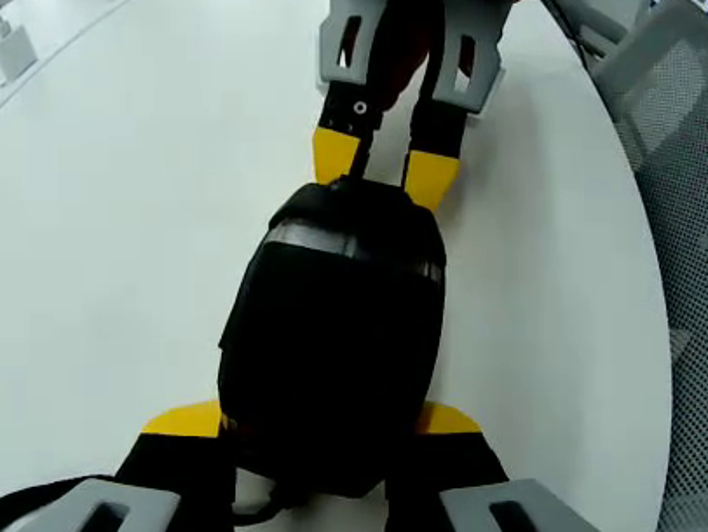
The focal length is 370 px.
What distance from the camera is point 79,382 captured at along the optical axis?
0.431ft

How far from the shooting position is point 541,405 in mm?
150

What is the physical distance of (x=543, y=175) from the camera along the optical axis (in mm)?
217

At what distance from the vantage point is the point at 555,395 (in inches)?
6.01

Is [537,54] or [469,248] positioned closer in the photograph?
[469,248]

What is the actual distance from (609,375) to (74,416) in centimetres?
26.6

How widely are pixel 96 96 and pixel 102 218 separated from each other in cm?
14.2

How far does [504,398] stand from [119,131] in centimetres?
28.2

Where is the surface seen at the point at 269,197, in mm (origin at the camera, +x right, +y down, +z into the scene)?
(-45, -36, 190)

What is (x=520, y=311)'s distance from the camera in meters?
0.170

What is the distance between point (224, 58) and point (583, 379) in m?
0.336

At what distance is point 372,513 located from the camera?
11.8cm

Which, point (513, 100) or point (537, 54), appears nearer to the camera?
point (513, 100)

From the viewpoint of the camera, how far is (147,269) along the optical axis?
0.163 m

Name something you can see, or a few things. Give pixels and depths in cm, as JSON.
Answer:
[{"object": "case", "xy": [333, 332], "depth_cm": 6.6}]

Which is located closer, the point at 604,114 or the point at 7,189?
the point at 7,189

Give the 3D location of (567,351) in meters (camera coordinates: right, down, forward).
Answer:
(0.109, 0.045, 0.163)

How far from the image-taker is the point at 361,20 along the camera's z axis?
5.45 inches
